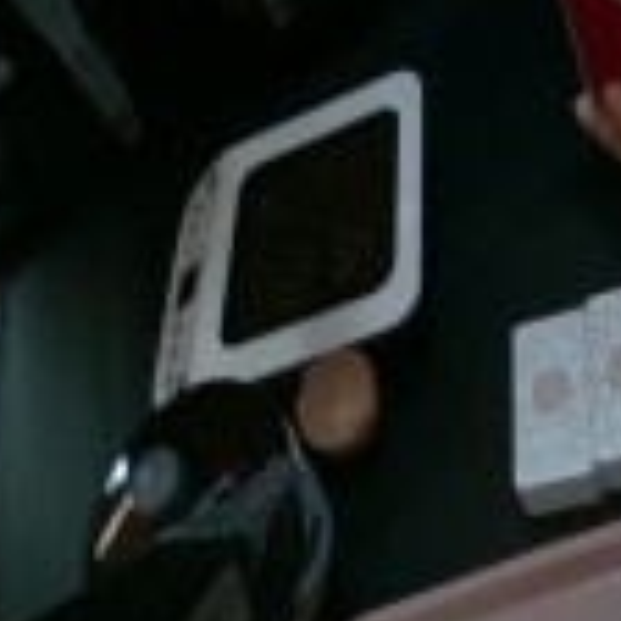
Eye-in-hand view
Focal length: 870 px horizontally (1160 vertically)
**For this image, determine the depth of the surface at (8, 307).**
725 mm

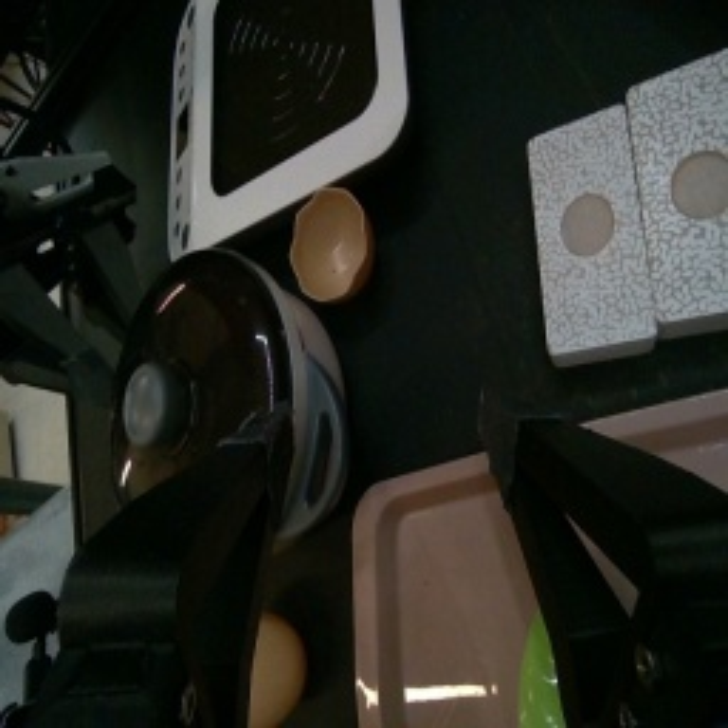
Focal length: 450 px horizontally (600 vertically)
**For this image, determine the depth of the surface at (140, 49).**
388 mm

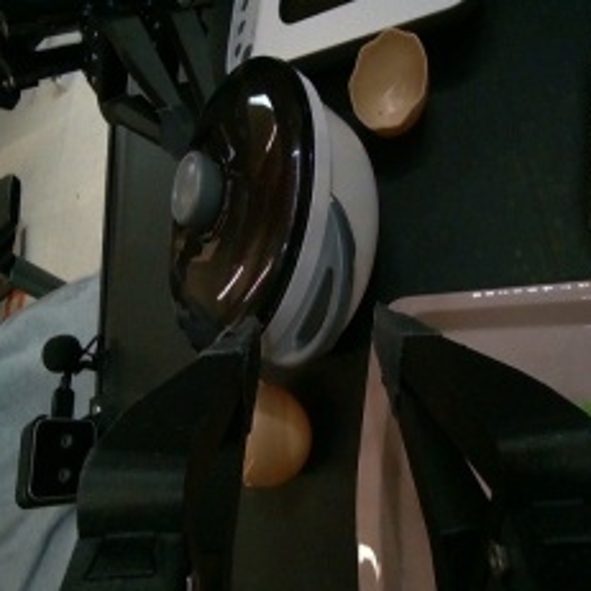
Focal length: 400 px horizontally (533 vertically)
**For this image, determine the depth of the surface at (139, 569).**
68 mm

